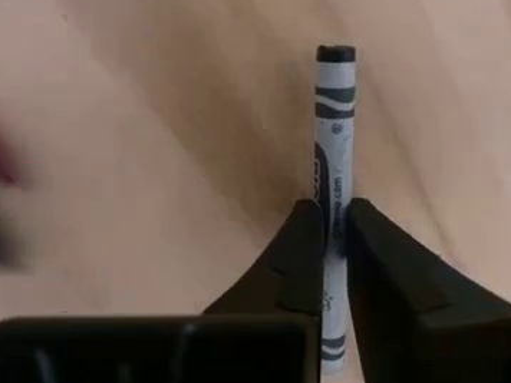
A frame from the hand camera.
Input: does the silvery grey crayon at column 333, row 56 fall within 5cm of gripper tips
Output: Yep.
